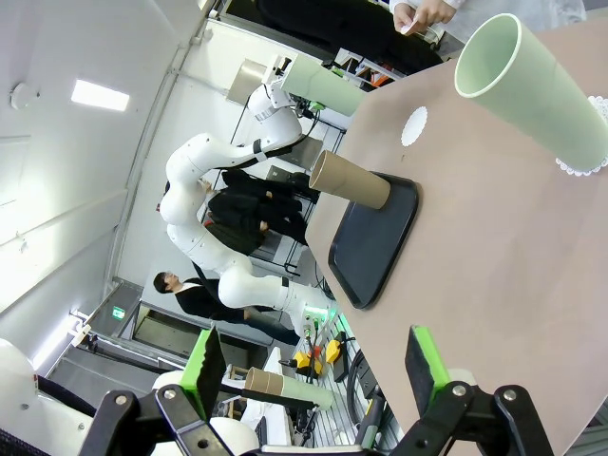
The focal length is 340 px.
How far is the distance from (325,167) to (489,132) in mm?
313

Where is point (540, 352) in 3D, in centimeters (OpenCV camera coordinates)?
(21.7, 10.8, 25.6)

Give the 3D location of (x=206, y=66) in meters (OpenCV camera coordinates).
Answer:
(-1.338, -2.273, 4.071)

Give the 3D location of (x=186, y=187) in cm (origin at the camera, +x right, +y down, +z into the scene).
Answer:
(-37.9, -15.4, 103.2)

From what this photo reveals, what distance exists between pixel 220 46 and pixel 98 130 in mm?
2226

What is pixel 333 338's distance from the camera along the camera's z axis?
1045 mm

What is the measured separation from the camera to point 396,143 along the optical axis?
0.75 meters

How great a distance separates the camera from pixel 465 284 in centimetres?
39.8

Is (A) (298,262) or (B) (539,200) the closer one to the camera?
(B) (539,200)

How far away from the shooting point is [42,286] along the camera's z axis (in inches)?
97.04

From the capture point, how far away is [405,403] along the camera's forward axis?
0.41m

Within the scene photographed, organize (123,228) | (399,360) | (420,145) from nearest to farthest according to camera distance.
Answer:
1. (399,360)
2. (420,145)
3. (123,228)

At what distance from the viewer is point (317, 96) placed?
2.193ft

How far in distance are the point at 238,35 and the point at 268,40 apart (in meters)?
0.42

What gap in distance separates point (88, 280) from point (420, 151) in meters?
4.24

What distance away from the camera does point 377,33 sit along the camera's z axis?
211.3 centimetres

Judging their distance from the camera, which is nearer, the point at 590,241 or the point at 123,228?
the point at 590,241

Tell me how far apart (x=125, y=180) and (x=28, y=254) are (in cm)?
203.9

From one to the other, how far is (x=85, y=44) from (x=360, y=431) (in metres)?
2.78

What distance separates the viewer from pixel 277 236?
4.57 meters

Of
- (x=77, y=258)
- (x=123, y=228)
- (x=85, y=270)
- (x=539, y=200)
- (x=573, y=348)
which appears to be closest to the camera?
(x=573, y=348)

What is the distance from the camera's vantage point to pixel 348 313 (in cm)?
69.1

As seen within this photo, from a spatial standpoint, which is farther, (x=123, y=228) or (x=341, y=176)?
(x=123, y=228)
